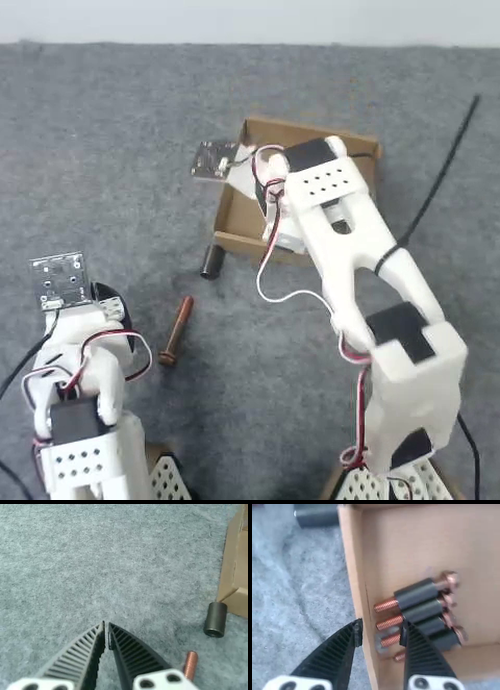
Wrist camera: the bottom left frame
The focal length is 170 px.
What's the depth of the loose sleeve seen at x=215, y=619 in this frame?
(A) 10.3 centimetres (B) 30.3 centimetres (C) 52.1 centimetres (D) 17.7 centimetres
(D)
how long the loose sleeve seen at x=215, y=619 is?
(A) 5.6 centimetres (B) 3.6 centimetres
(B)
